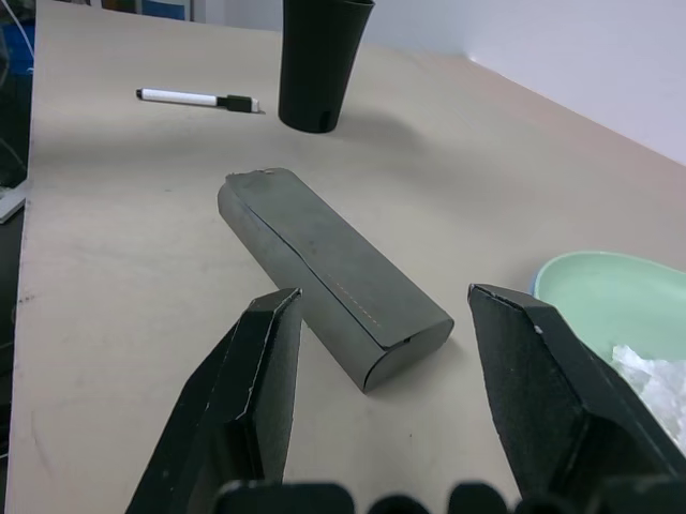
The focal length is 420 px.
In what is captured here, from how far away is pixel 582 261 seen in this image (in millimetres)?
261

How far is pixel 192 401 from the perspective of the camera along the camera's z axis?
0.212ft

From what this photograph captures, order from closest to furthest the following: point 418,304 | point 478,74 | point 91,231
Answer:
point 418,304 < point 91,231 < point 478,74

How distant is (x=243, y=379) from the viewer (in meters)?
0.066

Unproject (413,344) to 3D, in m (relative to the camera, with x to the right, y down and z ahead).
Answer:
(0.033, 0.038, 0.186)

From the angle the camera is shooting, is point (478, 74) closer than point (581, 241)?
No

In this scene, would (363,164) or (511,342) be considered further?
(363,164)

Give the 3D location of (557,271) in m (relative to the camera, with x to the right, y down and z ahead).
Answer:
(0.129, 0.007, 0.248)

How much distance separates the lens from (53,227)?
229mm

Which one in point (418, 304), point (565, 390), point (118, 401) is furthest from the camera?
point (418, 304)

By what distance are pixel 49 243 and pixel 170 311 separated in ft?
0.267

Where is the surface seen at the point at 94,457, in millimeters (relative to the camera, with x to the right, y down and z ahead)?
(-83, 68, 143)

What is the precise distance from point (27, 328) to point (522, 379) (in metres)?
0.195

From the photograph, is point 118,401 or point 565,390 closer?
point 565,390

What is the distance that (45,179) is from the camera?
263 millimetres

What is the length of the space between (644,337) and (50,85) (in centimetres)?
50.3

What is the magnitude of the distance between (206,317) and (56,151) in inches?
7.50

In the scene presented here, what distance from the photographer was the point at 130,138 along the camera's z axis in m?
0.325

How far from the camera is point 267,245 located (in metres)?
0.225

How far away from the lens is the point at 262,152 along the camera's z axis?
1.146 feet

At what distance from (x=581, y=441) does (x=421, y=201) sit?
288mm

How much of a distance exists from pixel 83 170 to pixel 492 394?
291 mm

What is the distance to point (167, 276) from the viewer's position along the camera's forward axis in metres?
0.217
